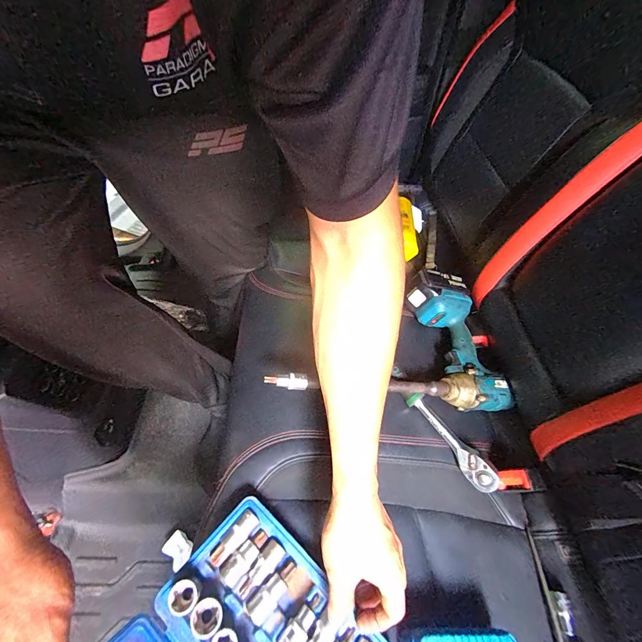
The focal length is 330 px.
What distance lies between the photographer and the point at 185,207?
1.590 feet

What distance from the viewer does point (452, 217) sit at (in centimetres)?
74.3

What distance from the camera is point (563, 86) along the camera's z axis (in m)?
0.512

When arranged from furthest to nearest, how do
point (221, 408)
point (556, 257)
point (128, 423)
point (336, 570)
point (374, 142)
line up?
1. point (128, 423)
2. point (221, 408)
3. point (556, 257)
4. point (336, 570)
5. point (374, 142)

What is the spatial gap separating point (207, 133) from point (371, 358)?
0.376m

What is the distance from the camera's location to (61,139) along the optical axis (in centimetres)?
34.1

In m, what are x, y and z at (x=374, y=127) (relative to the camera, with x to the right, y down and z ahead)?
(0.031, -0.114, 0.193)

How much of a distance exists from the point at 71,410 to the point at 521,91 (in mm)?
910

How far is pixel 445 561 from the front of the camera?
410mm

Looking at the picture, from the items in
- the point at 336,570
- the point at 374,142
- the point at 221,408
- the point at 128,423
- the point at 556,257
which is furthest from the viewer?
the point at 128,423

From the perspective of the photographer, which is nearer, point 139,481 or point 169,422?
point 139,481

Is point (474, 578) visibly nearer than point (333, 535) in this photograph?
No

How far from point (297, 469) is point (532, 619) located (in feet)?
1.068

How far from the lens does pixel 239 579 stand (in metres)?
0.329

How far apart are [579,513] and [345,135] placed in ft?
1.614

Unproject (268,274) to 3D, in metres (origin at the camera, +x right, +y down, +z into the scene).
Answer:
(-0.113, -0.099, 0.700)

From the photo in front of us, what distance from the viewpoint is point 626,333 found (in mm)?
406

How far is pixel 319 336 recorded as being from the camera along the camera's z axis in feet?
0.950

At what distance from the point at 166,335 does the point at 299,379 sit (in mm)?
211

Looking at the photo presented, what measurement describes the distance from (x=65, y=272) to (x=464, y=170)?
73.2 cm

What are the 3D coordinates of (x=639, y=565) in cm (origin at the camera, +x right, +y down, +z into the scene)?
(34.8, 26.7, 35.5)

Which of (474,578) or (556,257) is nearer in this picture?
(474,578)

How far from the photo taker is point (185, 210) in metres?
0.487
